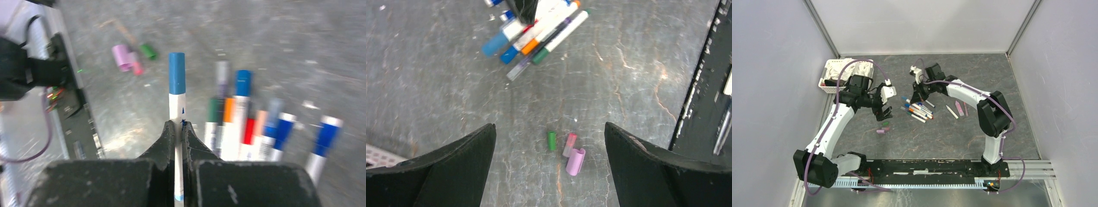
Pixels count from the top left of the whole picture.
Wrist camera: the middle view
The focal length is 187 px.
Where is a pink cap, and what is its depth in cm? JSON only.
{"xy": [569, 144], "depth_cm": 31.2}
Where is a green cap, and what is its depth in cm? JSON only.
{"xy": [551, 140], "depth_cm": 31.2}
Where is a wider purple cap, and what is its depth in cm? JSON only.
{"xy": [575, 161], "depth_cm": 30.0}
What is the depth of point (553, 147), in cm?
31.4
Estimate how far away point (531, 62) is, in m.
0.32
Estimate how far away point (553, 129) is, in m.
0.32
